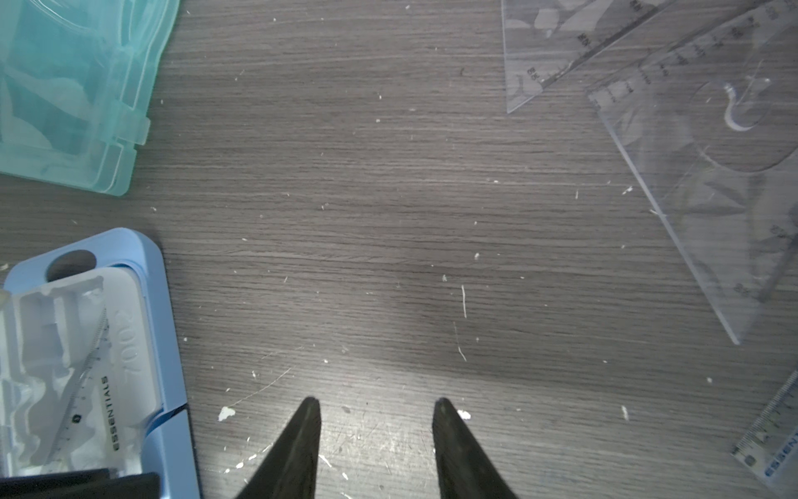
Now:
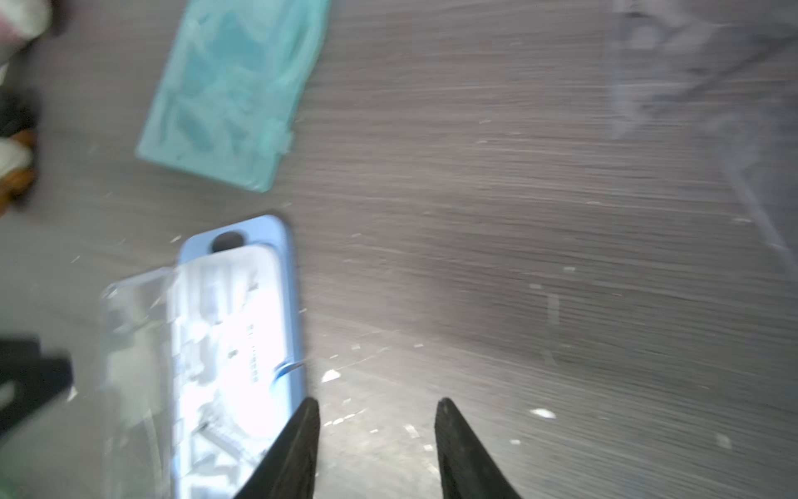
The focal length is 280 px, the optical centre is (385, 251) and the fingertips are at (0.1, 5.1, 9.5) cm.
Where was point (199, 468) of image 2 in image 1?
out of view
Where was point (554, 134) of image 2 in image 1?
[452, 109]
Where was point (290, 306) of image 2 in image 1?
[159, 339]
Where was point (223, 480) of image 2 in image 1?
out of view
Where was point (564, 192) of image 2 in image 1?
[465, 172]
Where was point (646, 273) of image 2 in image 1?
[548, 252]
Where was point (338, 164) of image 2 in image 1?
[213, 155]
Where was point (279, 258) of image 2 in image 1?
[141, 279]
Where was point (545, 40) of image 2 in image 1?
[436, 4]
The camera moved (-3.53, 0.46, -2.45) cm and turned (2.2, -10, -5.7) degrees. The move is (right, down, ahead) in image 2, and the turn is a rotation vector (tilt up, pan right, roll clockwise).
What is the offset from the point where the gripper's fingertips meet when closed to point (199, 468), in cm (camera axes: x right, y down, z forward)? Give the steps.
Same point in image 1: out of view, so can't triangulate
Estimated depth ~ 20.6 cm
Right of the camera ~ -13.7 cm
Down from the camera ~ 14.9 cm
From the fingertips = (right, down, depth) - fingertips = (-13.7, 14.9, 20.6) - (0.1, 5.1, 9.5) = (-13.8, 9.8, 11.1) cm
Would the fingertips close on that exact spot? no
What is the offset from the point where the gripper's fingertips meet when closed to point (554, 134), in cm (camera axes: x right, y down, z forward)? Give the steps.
Same point in image 1: (452, 109)
Lens distortion: small
Corrected for the turn = (452, 109) rotated by (-2.2, 10, 5.7) degrees = (519, 124)
Disparity in x = 519 - 554 = -35 px
Pixels from centre = 519 - 385 = 134 px
Depth = (focal length * move right - pixels from centre * move ahead) / disparity = (280 * (-3.53) - 134 * (-2.45)) / (-35) = (-988.4 - (-328.3)) / (-35) = -660.1 / (-35) = 18.9 cm
Right of the camera ~ 11.4 cm
Down from the camera ~ -7.4 cm
From the fingertips = (right, down, depth) - fingertips = (11.4, -7.4, 18.9) - (0.1, 5.1, 9.5) = (11.3, -12.5, 9.4) cm
Would the fingertips close on that exact spot? no
